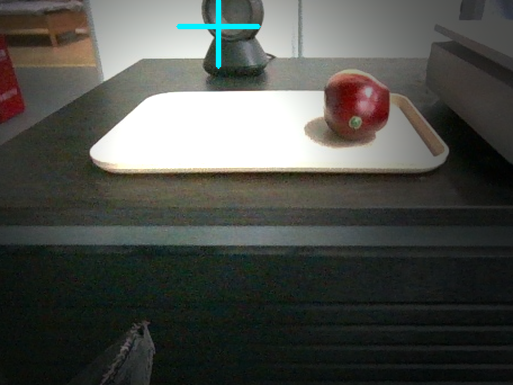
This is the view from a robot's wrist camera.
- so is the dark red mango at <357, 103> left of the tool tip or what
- No
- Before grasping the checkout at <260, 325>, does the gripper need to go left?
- Yes
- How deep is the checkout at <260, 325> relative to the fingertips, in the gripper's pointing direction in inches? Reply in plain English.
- Still 7.9 in.
